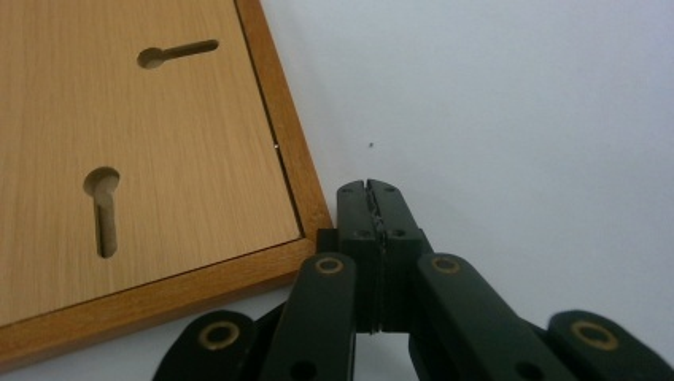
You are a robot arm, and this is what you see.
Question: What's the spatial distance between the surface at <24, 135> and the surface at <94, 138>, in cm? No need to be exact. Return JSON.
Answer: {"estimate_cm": 2}

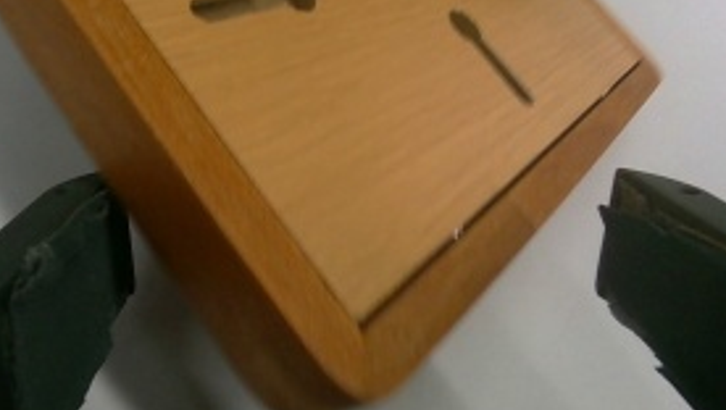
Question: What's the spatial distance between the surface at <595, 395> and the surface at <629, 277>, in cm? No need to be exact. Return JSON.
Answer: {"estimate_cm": 8}

